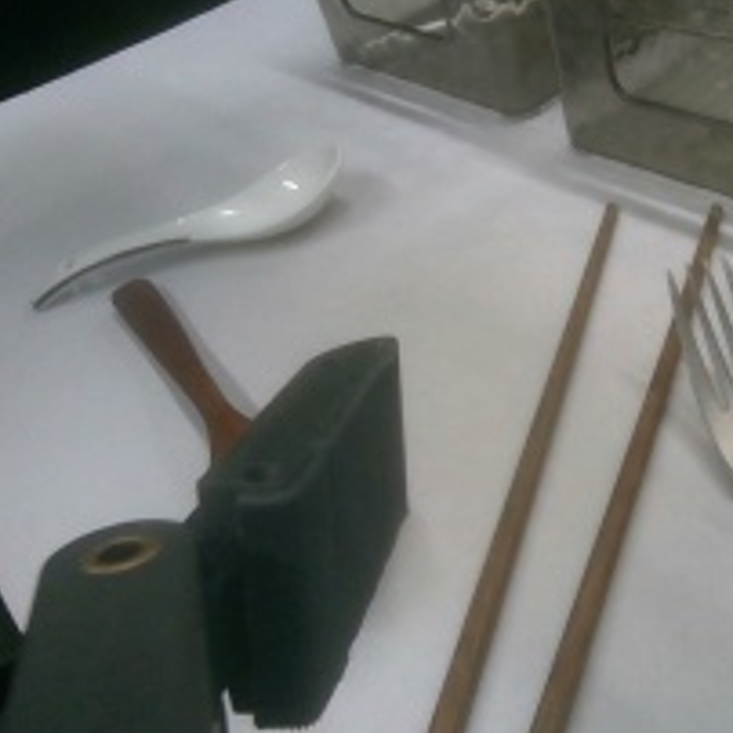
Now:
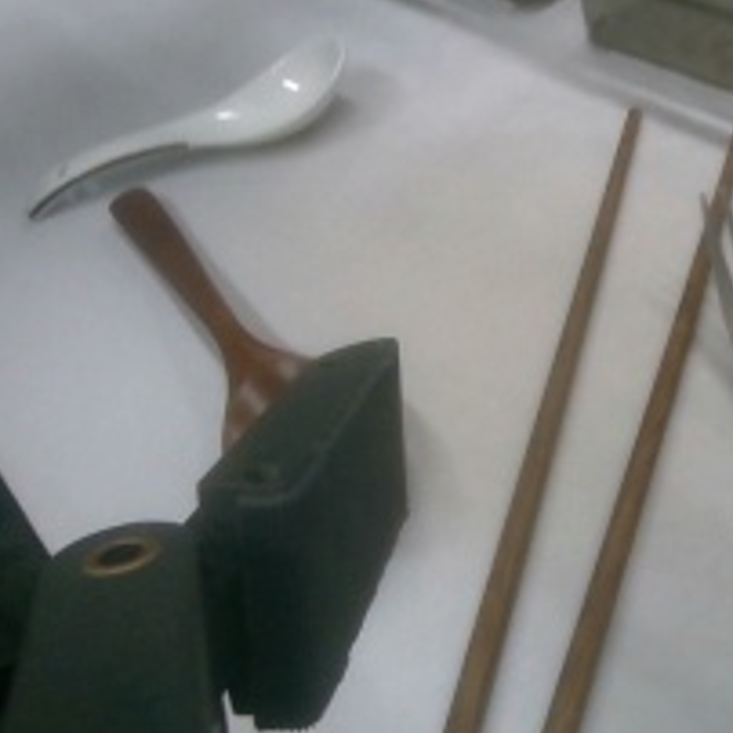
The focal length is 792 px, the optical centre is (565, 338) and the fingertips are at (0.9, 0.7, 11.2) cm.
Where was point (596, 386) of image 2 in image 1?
[571, 456]
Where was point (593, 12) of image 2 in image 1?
[574, 120]
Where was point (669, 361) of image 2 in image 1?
[641, 431]
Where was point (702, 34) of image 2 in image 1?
[675, 137]
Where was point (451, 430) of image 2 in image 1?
[430, 502]
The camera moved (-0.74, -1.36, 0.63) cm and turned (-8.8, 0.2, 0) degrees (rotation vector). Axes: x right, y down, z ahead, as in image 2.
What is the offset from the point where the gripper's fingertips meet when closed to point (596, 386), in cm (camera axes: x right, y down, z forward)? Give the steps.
Match in image 1: (571, 456)
Lens distortion: small
With the camera's turn undone = (571, 456) rotated by (8.8, -0.2, 0) degrees = (568, 333)
Disparity in y = 333 - 386 = -53 px
Pixels from centre = 333 - 338 = -5 px
Depth = (focal length * move down - pixels from centre * move ahead) / disparity = (792 * (-1.36) - (-5) * 0.63) / (-53) = (-1077.12 - (-3.15)) / (-53) = -1073.97 / (-53) = 20.3 cm
Right of the camera = (x - centre x) * depth / focal length = (596 - 565) * 20.3 / 792 = 0.8 cm
Down from the camera = (y - centre y) * depth / focal length = (386 - 338) * 20.3 / 792 = 1.2 cm
From the fingertips = (right, down, depth) - fingertips = (0.8, 1.2, 20.3) - (0.9, 0.7, 11.2) = (-0.1, 0.5, 9.1) cm
If I closed now, would that point be between the fingertips? no
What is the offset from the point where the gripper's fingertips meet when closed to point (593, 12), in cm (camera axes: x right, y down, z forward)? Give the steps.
Match in image 1: (574, 120)
Lens distortion: small
With the camera's turn undone = (574, 120) rotated by (8.8, -0.2, 0) degrees = (572, -18)
Disparity in y = -18 - 12 = -30 px
Pixels from centre = -18 - 338 = -356 px
Depth = (focal length * move down - pixels from centre * move ahead) / disparity = (792 * (-1.36) - (-356) * 0.63) / (-30) = (-1077.12 - (-224.28)) / (-30) = -852.84 / (-30) = 28.4 cm
Right of the camera = (x - centre x) * depth / focal length = (593 - 565) * 28.4 / 792 = 1.0 cm
Down from the camera = (y - centre y) * depth / focal length = (12 - 338) * 28.4 / 792 = -11.7 cm
From the fingertips = (right, down, depth) - fingertips = (1.0, -11.7, 28.4) - (0.9, 0.7, 11.2) = (0.1, -12.4, 17.2) cm
If I closed now, would that point be between the fingertips? no
